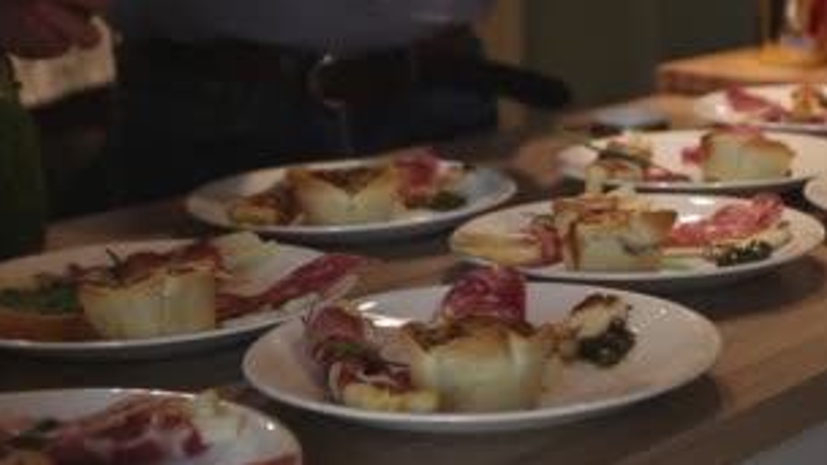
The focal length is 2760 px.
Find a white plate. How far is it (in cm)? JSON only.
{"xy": [567, 387], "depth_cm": 151.8}
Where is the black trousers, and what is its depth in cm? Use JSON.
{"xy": [273, 112], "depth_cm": 227.8}
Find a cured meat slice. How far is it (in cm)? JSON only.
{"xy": [104, 433], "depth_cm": 139.7}
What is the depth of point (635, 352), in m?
1.563
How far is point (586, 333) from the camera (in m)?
1.556
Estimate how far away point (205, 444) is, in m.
1.402
